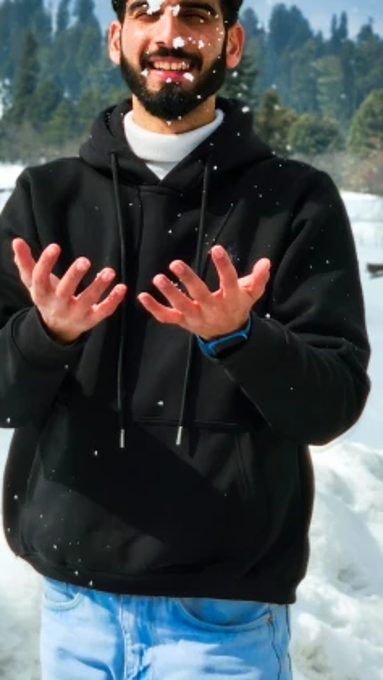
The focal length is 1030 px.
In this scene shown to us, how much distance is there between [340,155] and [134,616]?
51.5 metres

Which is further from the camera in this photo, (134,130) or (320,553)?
(320,553)

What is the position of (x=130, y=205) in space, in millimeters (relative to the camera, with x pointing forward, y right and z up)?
(1737, -103, 224)

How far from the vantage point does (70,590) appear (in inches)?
66.2

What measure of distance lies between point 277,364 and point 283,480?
0.87ft

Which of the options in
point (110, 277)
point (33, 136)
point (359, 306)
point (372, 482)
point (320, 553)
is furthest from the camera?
point (33, 136)

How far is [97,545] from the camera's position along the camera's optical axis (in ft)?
5.29

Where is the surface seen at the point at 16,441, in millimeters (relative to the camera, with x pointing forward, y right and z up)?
(1764, -301, -176)

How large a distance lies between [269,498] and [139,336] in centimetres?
34

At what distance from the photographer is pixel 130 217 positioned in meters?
1.73

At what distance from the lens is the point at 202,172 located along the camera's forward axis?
5.67ft

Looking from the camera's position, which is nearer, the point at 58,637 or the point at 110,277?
the point at 110,277

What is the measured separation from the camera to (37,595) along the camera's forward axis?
9.55 ft

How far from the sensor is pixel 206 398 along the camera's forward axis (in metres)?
1.62

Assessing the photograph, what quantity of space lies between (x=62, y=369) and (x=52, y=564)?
1.10ft

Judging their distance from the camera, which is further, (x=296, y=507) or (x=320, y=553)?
(x=320, y=553)

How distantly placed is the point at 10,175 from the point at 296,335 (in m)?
41.5

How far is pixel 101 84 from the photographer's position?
62938mm

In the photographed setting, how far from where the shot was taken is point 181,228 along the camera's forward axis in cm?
171

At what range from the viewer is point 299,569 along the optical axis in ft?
5.42

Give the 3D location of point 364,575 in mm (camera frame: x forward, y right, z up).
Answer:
(3743, 634, -865)

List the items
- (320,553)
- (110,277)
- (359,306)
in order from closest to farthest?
(110,277)
(359,306)
(320,553)

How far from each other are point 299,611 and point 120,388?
195 cm
